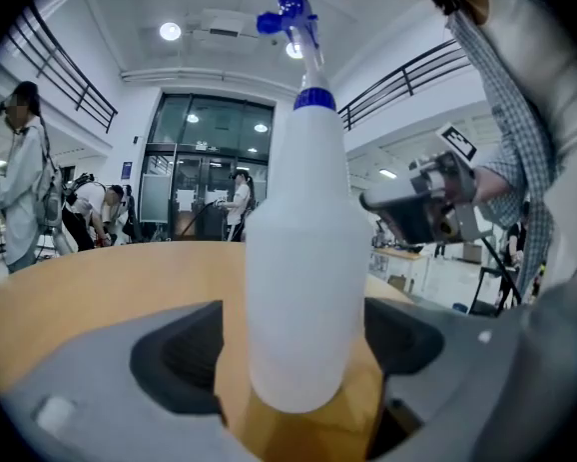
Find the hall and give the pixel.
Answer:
[26,195]

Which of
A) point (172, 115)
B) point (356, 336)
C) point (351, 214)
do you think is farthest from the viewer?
point (172, 115)

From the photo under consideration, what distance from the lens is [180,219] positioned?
295.9 cm

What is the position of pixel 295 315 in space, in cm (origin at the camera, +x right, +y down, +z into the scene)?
(0.3, 3.7, 6.1)

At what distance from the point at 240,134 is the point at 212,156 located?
2.917 ft

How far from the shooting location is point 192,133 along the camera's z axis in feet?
9.328

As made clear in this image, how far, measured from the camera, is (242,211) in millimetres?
1932

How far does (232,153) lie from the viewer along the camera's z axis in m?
3.223

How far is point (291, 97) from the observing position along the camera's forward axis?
3.217 m

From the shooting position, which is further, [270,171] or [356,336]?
[270,171]

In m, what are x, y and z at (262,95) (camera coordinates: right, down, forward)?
(-0.665, -3.419, 2.997)

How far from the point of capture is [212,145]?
3047mm

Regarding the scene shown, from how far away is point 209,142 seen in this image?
302.4 cm

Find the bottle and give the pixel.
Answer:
(305, 275)

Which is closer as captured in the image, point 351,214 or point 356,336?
point 351,214

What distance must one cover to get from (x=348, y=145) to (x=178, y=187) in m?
3.818

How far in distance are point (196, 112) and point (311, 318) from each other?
181.18 inches

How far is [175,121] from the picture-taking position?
2.615m

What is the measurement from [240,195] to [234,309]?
180.0 cm
